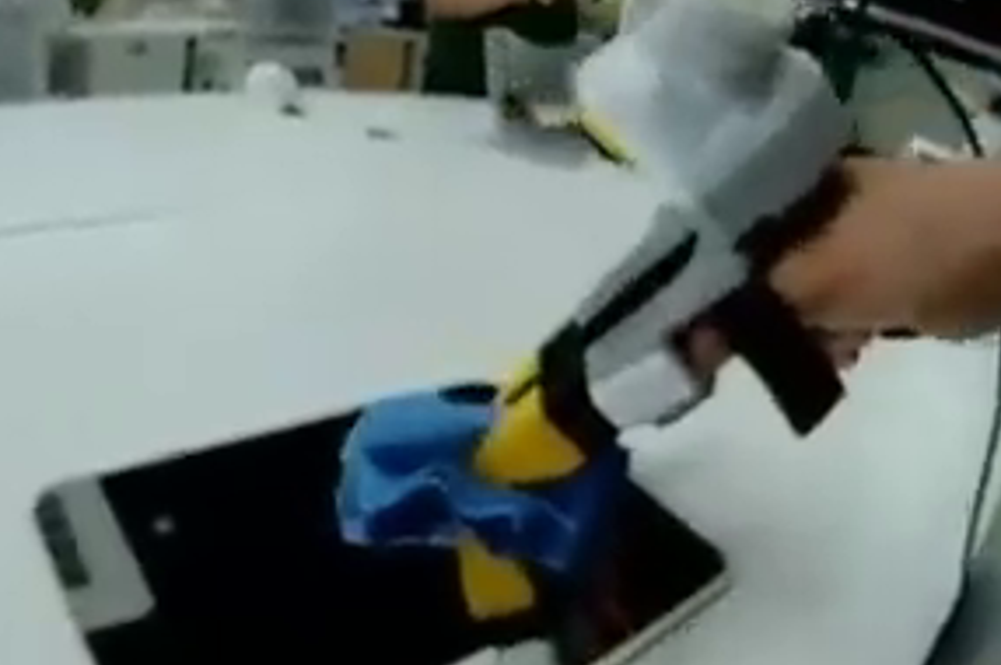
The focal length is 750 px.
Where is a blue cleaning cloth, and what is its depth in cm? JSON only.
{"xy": [411, 488], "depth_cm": 26.6}
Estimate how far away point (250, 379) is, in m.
0.357
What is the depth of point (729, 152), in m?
0.184
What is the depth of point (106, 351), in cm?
36.2
